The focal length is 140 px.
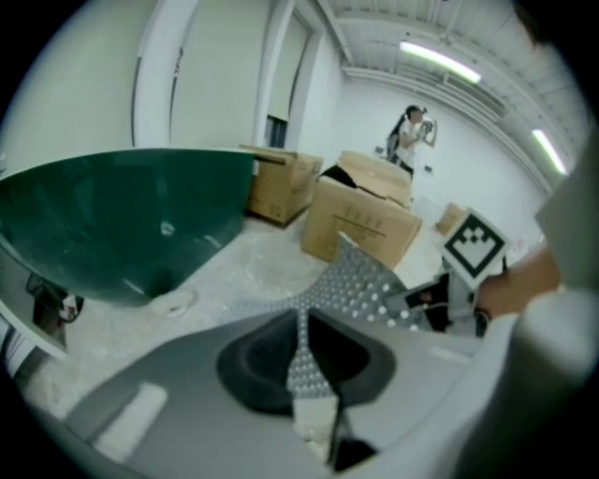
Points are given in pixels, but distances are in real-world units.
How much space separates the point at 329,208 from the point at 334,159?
2872 mm

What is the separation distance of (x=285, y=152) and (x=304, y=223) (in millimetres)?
588

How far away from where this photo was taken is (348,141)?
2598 mm

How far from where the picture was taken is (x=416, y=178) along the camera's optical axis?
232.9cm

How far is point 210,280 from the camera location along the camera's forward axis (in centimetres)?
57.9

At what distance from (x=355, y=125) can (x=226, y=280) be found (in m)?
3.510

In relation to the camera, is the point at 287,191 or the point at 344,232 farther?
the point at 287,191

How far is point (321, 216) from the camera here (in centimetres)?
71.4

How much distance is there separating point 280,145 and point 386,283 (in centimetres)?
231.3

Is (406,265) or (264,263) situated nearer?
(264,263)

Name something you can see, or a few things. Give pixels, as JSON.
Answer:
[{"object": "mat", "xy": [360, 286]}]

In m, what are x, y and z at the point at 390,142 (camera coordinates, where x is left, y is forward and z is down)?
(-1.154, 1.406, -1.262)

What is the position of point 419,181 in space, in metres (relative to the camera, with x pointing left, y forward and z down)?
(-2.513, 2.317, -1.267)

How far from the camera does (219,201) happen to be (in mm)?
566

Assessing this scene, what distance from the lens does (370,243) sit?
675 mm

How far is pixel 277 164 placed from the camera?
782 millimetres

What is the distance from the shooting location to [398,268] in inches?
37.20

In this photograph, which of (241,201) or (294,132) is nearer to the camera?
(241,201)
